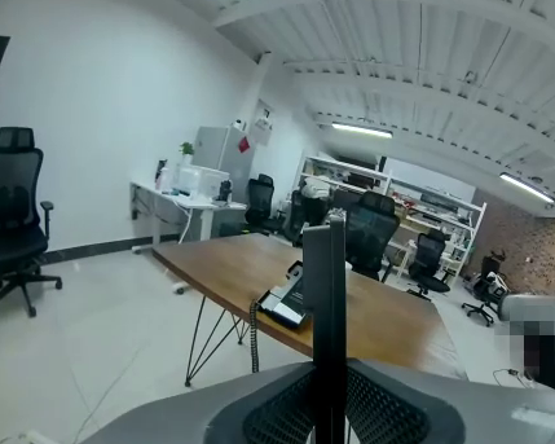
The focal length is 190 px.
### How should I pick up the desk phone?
Grip it firmly, minding the coiled cord.

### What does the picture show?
An office with a wooden table holding a desk phone, several dark office chairs, and white shelves in the background.

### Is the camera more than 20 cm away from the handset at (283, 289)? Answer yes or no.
Yes

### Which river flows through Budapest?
The Danube

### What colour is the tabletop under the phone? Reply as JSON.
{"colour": "brown"}

